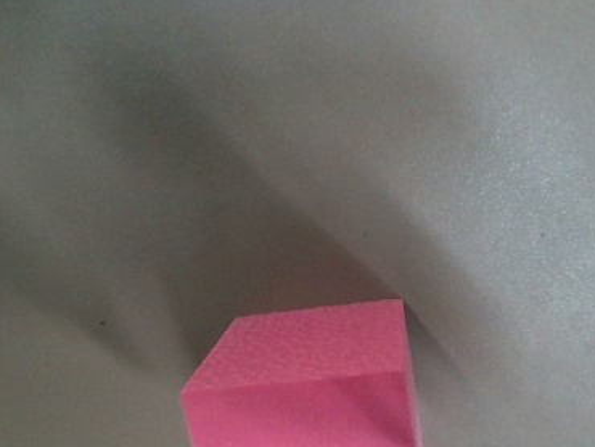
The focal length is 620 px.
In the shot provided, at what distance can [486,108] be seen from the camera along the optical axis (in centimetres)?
19.5

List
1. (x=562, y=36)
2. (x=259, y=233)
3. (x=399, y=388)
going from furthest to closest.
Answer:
(x=259, y=233) → (x=562, y=36) → (x=399, y=388)

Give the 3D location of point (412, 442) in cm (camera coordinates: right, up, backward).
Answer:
(2.8, -5.3, -14.6)

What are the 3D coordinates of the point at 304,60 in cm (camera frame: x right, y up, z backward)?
(0.3, 5.1, -20.2)

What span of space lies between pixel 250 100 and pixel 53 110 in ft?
0.219

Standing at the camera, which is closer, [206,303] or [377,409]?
[377,409]

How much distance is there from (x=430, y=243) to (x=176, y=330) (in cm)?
9.4

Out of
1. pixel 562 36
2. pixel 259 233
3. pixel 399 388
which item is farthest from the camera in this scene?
pixel 259 233

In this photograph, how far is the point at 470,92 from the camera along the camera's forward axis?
0.195 metres

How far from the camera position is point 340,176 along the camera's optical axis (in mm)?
206

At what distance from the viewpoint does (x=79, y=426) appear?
23.5 centimetres

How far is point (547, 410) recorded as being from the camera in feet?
0.676

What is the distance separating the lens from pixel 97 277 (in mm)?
224

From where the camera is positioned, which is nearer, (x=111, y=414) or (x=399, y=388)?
(x=399, y=388)

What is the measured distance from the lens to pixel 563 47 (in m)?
0.189

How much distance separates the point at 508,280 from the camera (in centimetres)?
20.2

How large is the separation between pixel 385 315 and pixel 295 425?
0.055m

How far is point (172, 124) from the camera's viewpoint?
0.695 feet

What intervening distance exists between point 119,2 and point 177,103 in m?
0.036

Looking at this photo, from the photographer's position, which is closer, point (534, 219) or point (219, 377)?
point (219, 377)

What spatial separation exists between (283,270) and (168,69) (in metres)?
0.075

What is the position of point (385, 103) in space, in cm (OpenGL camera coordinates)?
(2.8, 3.8, -20.0)

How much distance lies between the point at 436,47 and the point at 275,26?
51 millimetres
